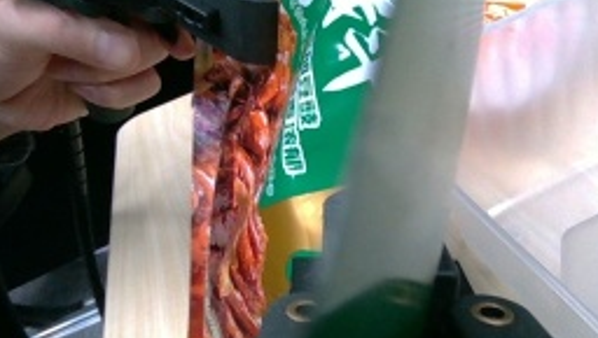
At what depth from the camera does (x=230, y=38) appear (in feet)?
0.54

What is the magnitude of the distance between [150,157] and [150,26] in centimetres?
21.4

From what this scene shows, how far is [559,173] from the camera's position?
253 millimetres

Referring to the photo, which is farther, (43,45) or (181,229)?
(181,229)

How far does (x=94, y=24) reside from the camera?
19.6 cm

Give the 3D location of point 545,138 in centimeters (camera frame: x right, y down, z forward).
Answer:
(12.0, -1.5, 24.2)

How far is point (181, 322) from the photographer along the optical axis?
260mm

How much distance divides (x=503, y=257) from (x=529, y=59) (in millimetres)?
92

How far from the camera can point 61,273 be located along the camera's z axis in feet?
4.00

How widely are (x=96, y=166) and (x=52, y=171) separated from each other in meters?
0.08

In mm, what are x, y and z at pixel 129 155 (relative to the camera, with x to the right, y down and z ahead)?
(-139, -11, 425)

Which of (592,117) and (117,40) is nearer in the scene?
(117,40)

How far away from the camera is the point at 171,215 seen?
13.37 inches

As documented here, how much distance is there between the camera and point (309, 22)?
14.9 centimetres

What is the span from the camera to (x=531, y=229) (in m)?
0.23

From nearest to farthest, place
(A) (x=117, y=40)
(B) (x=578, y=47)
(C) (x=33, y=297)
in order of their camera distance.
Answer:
1. (A) (x=117, y=40)
2. (B) (x=578, y=47)
3. (C) (x=33, y=297)

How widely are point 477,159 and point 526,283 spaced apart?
72 mm

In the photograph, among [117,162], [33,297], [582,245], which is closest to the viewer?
[582,245]

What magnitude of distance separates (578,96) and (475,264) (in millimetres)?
95

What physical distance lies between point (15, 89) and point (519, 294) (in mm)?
231

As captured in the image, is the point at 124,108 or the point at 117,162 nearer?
the point at 124,108

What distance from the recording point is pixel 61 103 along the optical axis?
245mm

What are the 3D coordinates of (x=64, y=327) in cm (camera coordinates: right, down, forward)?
(-56.9, 38.7, 123.7)
